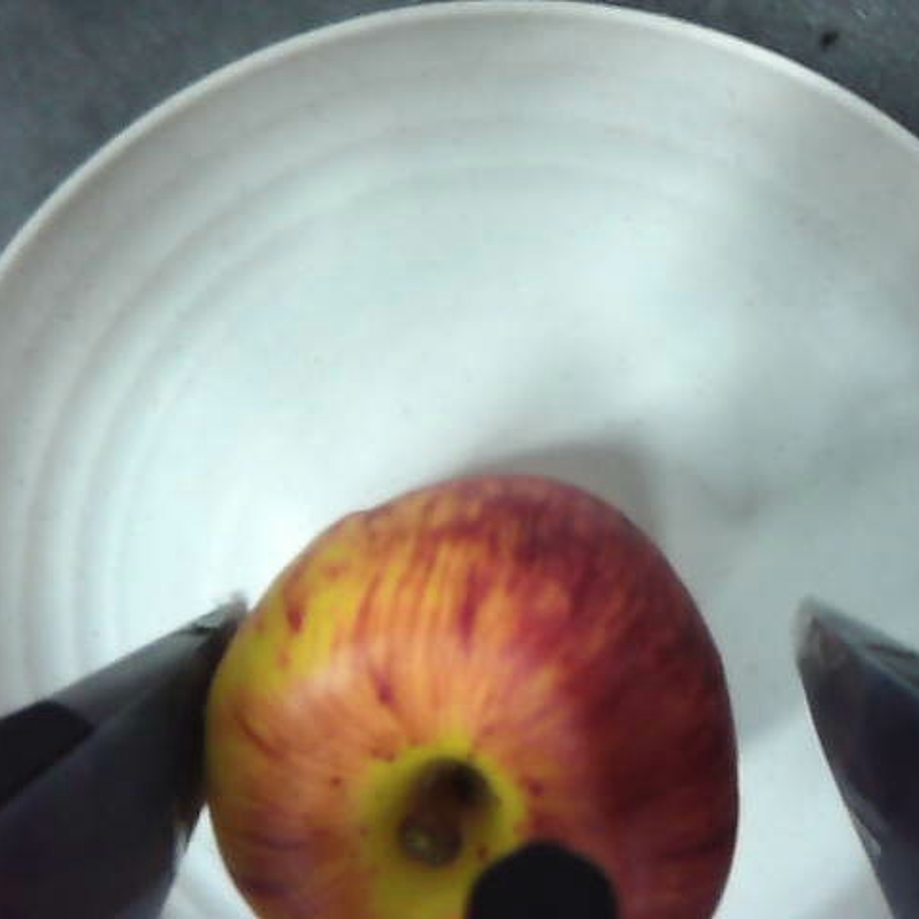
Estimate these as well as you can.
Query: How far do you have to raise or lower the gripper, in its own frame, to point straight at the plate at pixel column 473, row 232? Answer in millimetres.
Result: up 55 millimetres
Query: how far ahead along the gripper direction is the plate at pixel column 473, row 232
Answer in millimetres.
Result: 40 millimetres
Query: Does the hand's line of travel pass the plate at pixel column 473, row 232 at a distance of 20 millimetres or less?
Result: nope
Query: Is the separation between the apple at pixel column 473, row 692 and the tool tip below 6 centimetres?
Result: yep
